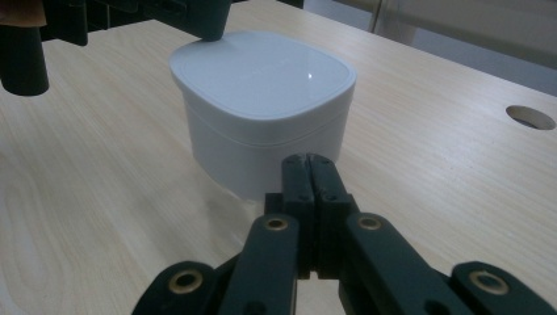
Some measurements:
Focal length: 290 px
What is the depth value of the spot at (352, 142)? Approx. 28.0 centimetres
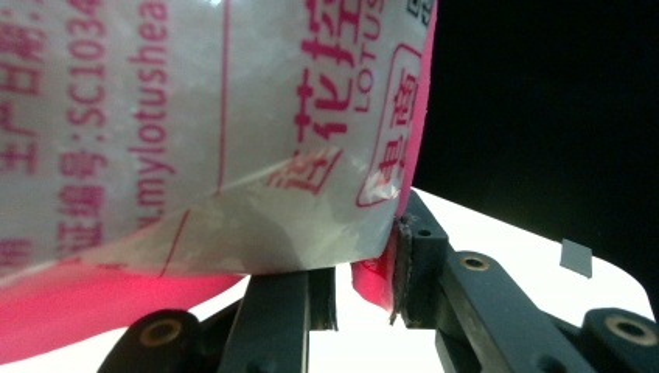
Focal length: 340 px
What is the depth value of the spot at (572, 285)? Approx. 21.6 centimetres
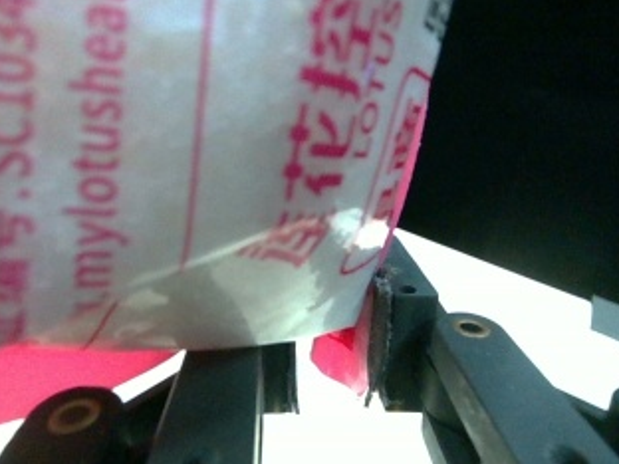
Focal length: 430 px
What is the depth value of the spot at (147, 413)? Approx. 6.5 centimetres
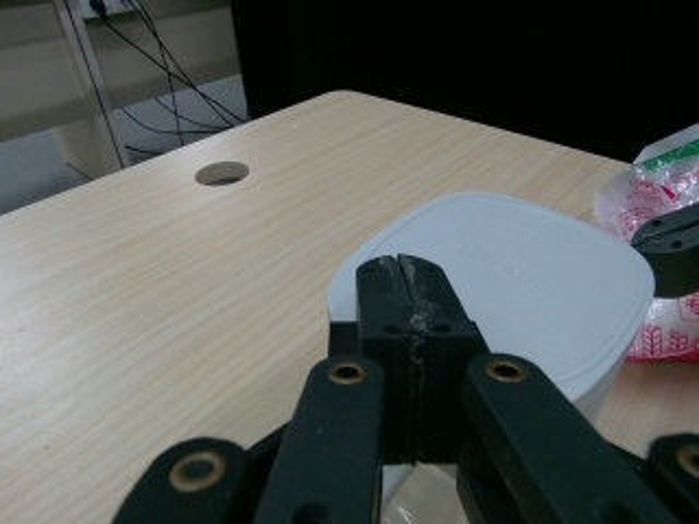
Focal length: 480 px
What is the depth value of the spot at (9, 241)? Approx. 36.3 centimetres
